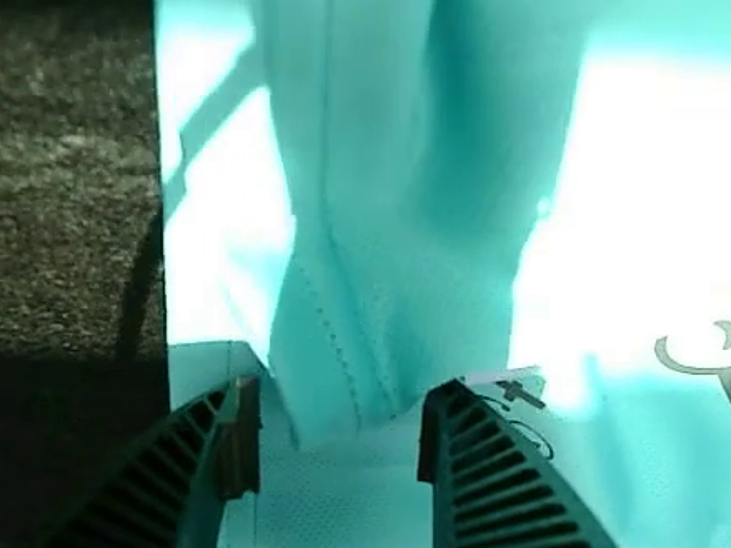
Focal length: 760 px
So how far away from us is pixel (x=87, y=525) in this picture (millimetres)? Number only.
91
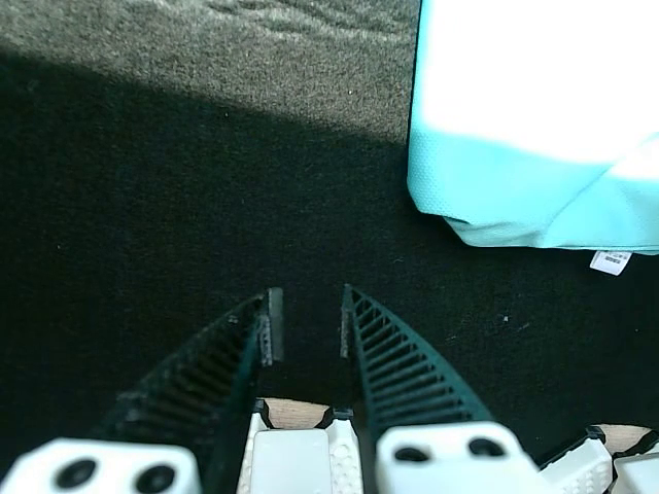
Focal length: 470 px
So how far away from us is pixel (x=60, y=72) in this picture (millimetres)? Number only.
179
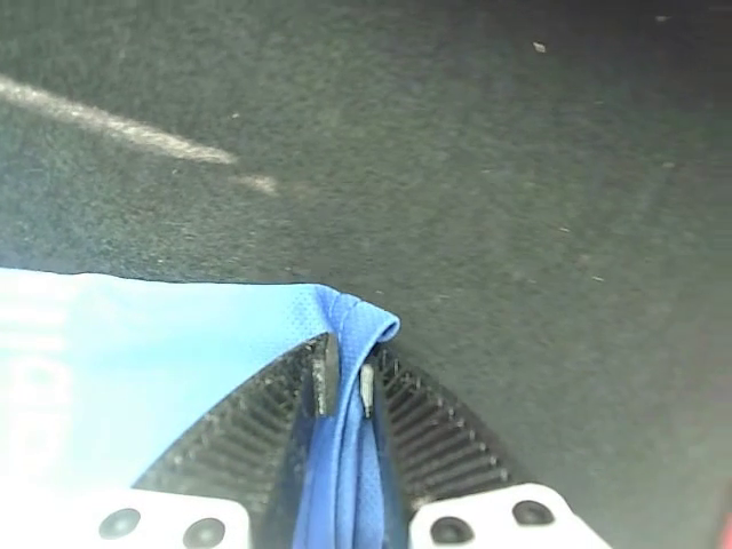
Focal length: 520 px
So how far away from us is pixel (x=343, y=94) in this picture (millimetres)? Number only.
151
